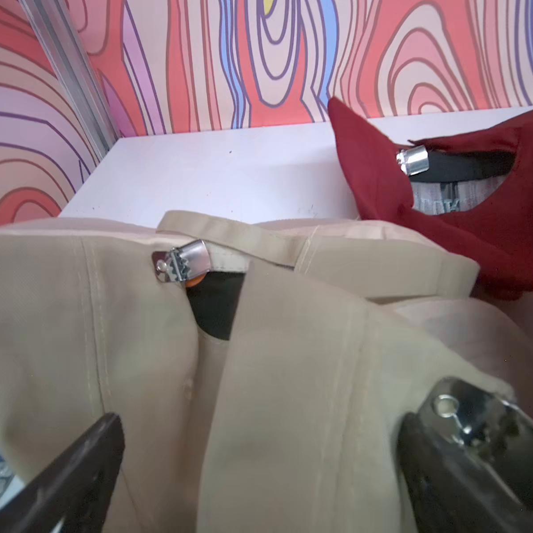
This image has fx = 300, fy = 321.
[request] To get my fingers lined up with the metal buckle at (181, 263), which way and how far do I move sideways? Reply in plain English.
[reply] The lateral offset of the metal buckle at (181, 263) from the gripper fingertips is 4.0 centimeters to the left.
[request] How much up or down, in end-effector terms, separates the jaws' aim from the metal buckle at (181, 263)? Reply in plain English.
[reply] In the wrist view, the vertical jog that puts the tool tip in line with the metal buckle at (181, 263) is 1.5 centimeters up.
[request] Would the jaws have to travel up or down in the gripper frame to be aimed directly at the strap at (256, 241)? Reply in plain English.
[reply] In the end effector's frame, the vertical direction toward the strap at (256, 241) is up.
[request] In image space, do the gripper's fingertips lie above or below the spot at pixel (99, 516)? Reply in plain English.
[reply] The gripper's fingertips appear above the spot at pixel (99, 516) in the 2D image.
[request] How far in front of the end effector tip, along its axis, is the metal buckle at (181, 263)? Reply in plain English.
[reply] The forward distance from the fingertips along the approach axis to the metal buckle at (181, 263) is 8.0 centimeters.
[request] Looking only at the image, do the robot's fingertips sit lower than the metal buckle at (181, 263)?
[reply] Yep.
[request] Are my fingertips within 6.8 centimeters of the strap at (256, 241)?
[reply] Nope.
